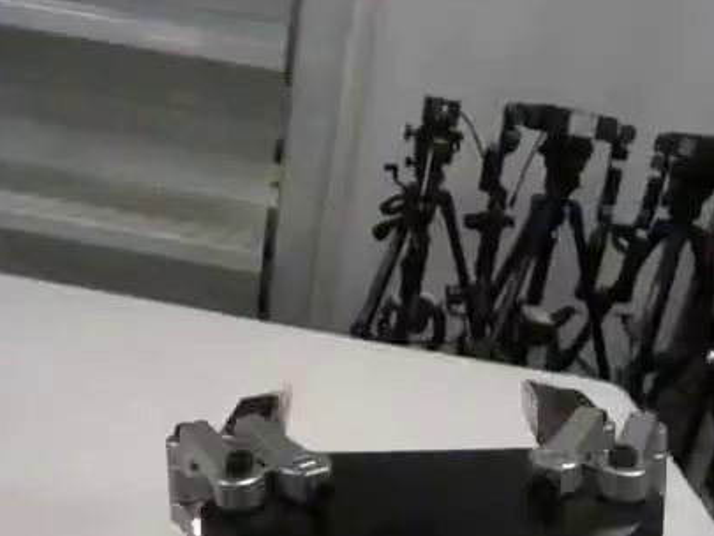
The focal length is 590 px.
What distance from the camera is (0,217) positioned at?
111.5cm

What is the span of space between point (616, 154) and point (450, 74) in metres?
0.505

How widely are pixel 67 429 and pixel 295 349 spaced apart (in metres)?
0.216

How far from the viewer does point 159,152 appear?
144.8 cm

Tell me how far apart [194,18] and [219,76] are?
147 mm

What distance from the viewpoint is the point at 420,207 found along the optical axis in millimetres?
1071

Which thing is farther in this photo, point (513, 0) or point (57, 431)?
point (513, 0)

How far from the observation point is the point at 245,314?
147.9cm

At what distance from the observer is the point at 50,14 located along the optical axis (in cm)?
102.0

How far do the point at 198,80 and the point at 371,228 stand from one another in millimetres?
555

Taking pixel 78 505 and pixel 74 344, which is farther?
pixel 74 344

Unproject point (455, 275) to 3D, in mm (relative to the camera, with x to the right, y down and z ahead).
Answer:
(261, 22, 1525)

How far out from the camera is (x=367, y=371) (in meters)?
0.550

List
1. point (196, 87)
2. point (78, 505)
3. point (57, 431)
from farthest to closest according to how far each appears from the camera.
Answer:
1. point (196, 87)
2. point (57, 431)
3. point (78, 505)

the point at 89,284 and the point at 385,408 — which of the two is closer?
the point at 385,408

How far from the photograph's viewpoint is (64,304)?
60.1 centimetres

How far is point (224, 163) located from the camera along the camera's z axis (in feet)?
4.709

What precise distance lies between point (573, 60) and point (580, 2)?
0.138m

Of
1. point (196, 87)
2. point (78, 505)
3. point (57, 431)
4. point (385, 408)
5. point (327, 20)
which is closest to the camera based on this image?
point (78, 505)

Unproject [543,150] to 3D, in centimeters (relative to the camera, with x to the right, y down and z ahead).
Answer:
(38.3, -23.9, 117.3)

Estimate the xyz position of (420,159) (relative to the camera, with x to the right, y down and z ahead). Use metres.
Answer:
(0.127, -0.213, 1.154)

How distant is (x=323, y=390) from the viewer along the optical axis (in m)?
0.506

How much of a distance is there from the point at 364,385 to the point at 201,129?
1.066 m
